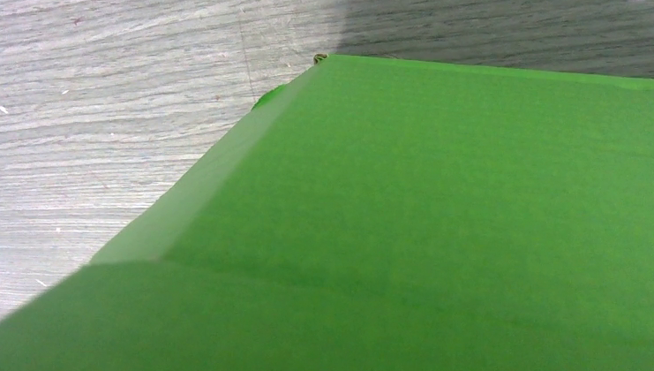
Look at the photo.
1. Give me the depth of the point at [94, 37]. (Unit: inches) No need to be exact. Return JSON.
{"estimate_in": 5}
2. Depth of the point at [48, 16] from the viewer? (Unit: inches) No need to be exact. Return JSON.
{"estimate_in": 5}
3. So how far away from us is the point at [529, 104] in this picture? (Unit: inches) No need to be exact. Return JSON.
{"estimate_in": 3}
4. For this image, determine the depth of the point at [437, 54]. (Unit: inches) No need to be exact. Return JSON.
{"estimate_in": 5}
